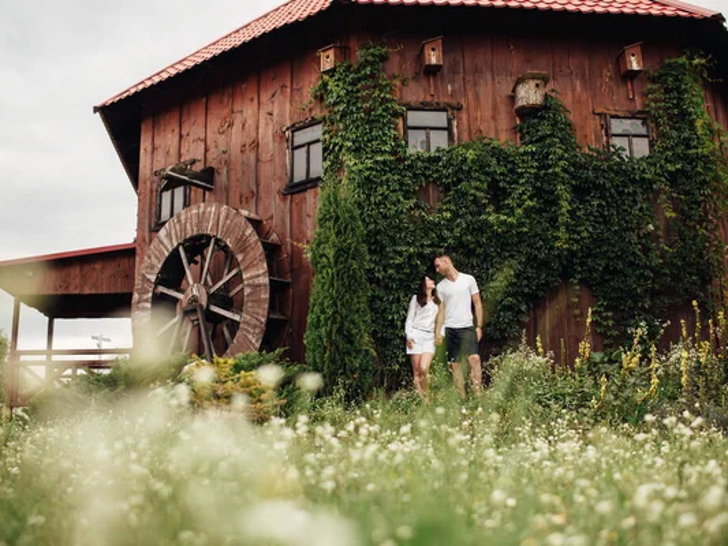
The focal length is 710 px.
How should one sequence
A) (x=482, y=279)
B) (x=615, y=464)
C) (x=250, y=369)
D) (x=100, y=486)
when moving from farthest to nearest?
(x=482, y=279)
(x=250, y=369)
(x=615, y=464)
(x=100, y=486)

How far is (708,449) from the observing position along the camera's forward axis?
4.35 m

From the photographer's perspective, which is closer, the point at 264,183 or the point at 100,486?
the point at 100,486

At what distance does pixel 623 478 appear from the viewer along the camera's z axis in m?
3.25

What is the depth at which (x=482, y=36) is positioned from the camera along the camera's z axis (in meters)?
11.2

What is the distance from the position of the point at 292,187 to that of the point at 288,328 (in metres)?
2.24

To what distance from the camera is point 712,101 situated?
40.4 ft

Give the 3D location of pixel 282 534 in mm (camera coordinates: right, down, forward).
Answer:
(-228, 727, 1974)

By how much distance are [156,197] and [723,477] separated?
39.3 feet

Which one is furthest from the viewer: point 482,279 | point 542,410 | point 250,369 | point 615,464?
point 482,279

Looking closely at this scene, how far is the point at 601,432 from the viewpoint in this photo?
4.36 m

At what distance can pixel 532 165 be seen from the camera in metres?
10.6

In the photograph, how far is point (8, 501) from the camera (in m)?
2.95

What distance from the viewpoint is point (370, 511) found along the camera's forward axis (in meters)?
2.41

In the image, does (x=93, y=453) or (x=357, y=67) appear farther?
(x=357, y=67)

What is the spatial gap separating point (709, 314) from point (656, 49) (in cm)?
433

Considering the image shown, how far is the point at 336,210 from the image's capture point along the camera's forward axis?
9416 millimetres

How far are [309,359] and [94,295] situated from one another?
26.4ft

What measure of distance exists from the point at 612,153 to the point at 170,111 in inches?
319

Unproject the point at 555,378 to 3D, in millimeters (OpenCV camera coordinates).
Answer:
(2345, 1299, 8784)

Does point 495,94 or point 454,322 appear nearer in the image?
point 454,322

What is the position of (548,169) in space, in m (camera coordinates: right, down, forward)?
(2.74, -1.53, 10.64)

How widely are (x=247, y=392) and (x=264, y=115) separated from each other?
20.9 feet
